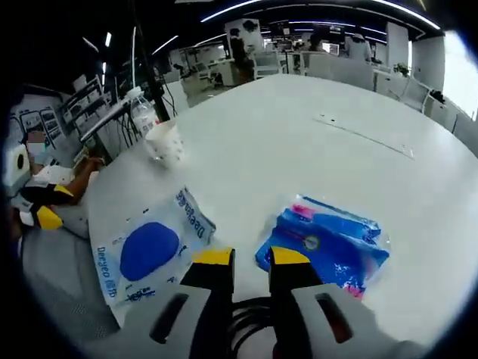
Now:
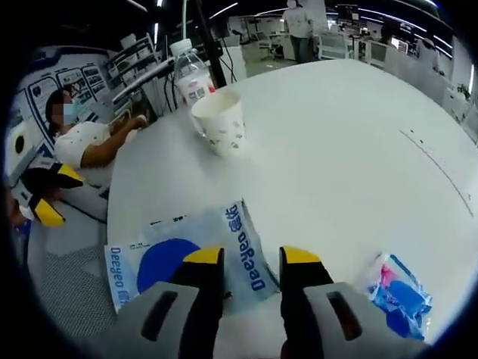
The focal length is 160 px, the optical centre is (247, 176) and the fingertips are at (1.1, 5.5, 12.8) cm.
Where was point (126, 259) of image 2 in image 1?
[110, 253]
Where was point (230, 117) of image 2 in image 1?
[171, 136]
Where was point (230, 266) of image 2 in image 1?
[183, 229]
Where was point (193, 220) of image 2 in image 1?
[155, 208]
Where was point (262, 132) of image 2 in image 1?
[196, 147]
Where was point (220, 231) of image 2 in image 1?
[173, 209]
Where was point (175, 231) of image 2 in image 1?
[144, 219]
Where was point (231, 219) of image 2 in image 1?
[179, 200]
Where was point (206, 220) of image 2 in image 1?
[163, 205]
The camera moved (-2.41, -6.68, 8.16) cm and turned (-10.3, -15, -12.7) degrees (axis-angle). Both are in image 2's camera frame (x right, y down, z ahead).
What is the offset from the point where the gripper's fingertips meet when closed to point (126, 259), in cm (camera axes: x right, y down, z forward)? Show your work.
Same point in image 1: (110, 253)
Lens distortion: too large to triangulate
Depth: about 14.4 cm
Right of the camera: about -15.9 cm
Down from the camera: about 10.9 cm
From the fingertips = (right, down, depth) - fingertips = (-15.9, 10.9, 14.4) - (1.1, 5.5, 12.8) = (-17.0, 5.4, 1.6) cm
Between the fingers? no
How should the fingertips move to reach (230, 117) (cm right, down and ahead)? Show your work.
Same point in image 1: (171, 136)
Lens distortion: too large to triangulate
Depth: about 17.4 cm
Right of the camera: about -1.9 cm
Down from the camera: about -6.8 cm
From the fingertips = (right, down, depth) - fingertips = (-1.9, -6.8, 17.4) - (1.1, 5.5, 12.8) = (-3.0, -12.3, 4.6) cm
Between the fingers? no
